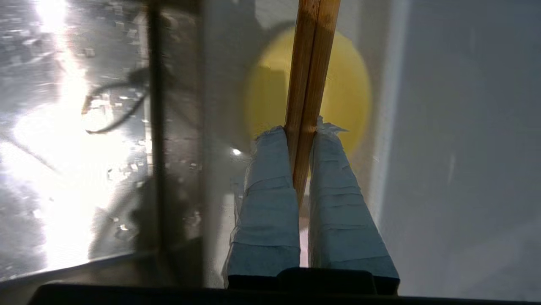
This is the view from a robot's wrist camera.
point (142, 273) distance to camera:
417 millimetres
camera-to-point (29, 256) distance:
366 millimetres
point (82, 263) range from camera:
395 millimetres
